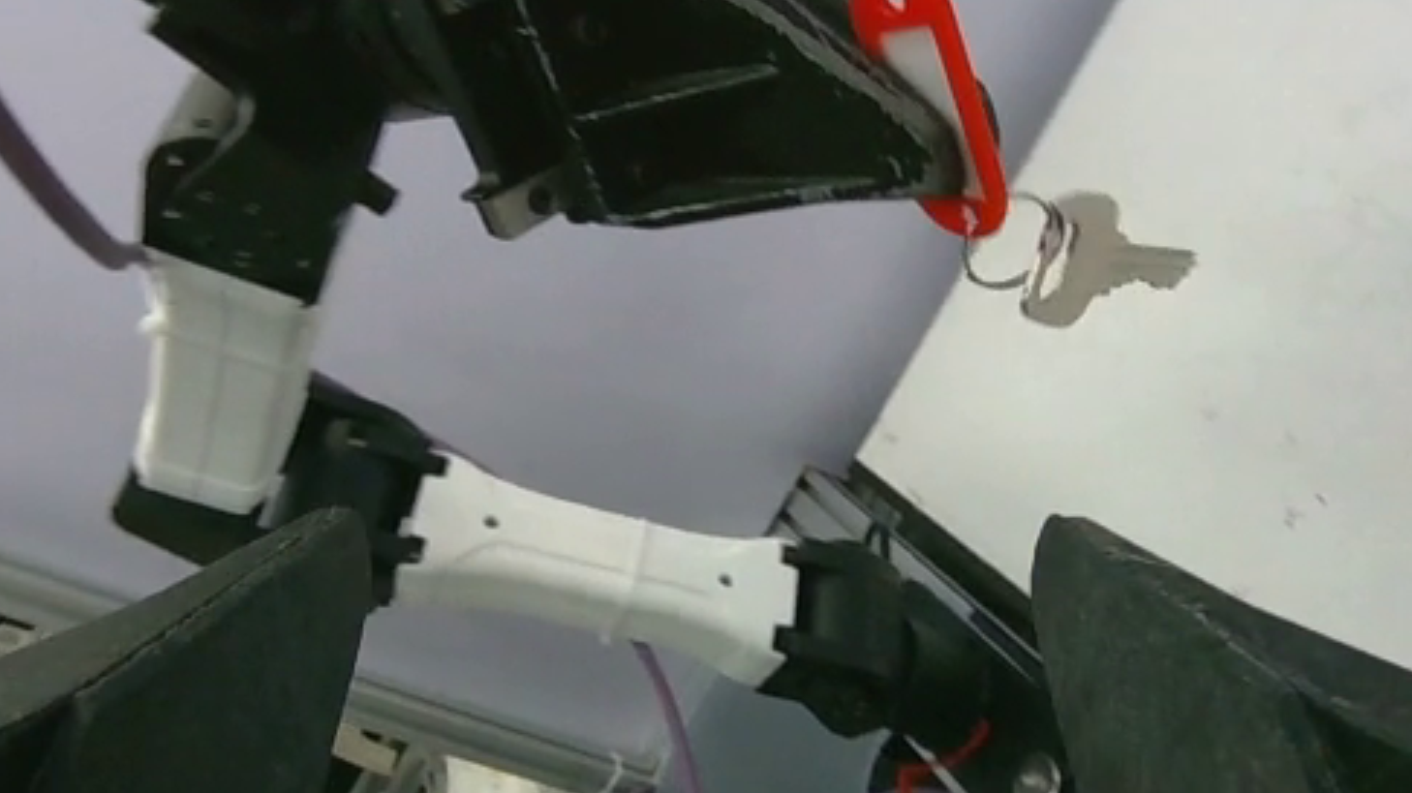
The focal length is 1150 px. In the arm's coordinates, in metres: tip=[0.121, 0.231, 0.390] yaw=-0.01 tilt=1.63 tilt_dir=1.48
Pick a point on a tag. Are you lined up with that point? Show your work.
Tag: at (905, 18)
Spot straight below the gripper: right of the image
Offset right in the image ≈ 0.048 m (as if seen from straight overhead; perspective puts the point's pixel left of the landing spot)
Offset up in the image ≈ 0.073 m
Image right, in the arm's axes = (cos(yaw), sin(yaw)) = (cos(-0.01), sin(-0.01)) = (1.000, -0.010)
Image up, in the arm's axes = (-sin(yaw), cos(yaw)) = (0.010, 1.000)
Move = offset right · image right + offset up · image up = 0.048 · (1.000, -0.010) + 0.073 · (0.010, 1.000) = (0.049, 0.073) m
New position = tip + move = (0.121, 0.231) + (0.049, 0.073) = (0.170, 0.304) m
Distance to move = √(0.049² + 0.073²) = 0.088 m
Lined up (within 0.02 m)? 0.088 ≥ 0.02, so no
